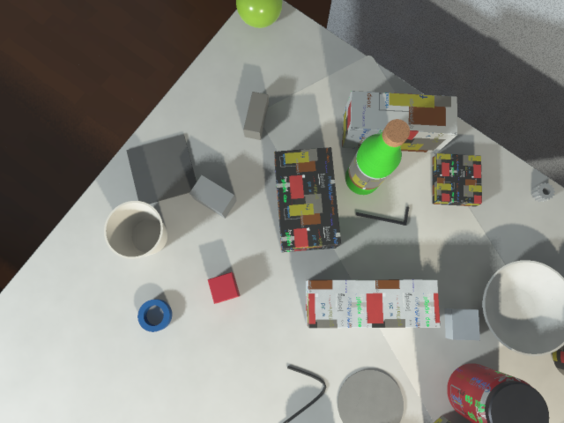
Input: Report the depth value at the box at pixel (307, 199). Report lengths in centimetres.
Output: The camera is 70.6 cm from the box at pixel (307, 199).
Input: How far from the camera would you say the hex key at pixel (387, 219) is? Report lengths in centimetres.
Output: 76.2 cm from the camera.
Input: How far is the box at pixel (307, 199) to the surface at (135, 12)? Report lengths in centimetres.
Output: The distance is about 135.0 cm.
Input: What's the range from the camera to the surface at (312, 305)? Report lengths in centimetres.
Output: Roughly 67.3 cm.
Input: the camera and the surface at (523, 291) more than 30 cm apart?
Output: Yes
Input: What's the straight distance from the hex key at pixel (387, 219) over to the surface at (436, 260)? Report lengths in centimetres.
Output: I'd say 10.5 cm.
